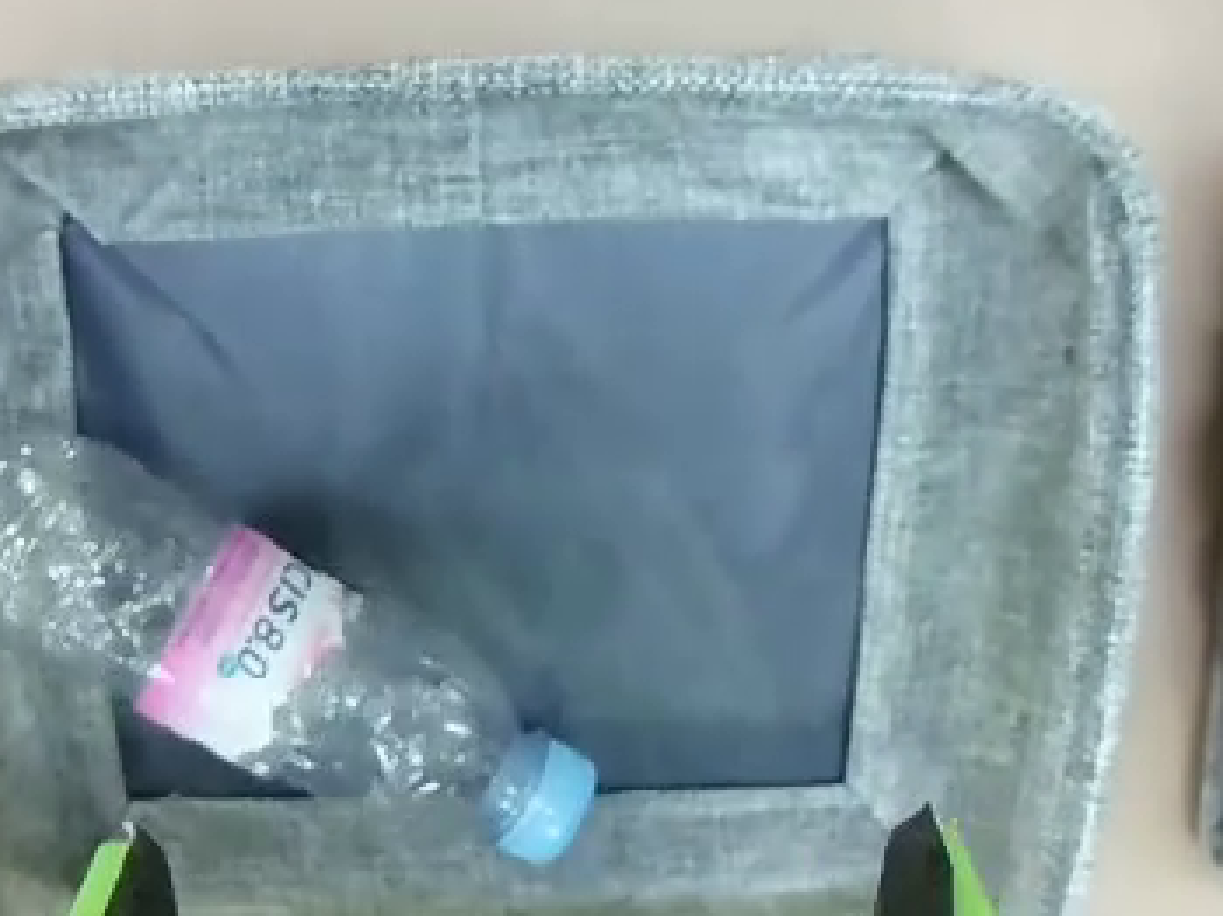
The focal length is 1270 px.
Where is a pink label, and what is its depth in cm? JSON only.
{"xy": [256, 631], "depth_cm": 28.4}
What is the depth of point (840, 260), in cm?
29.8
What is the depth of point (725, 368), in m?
0.309
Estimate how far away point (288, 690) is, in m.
0.287
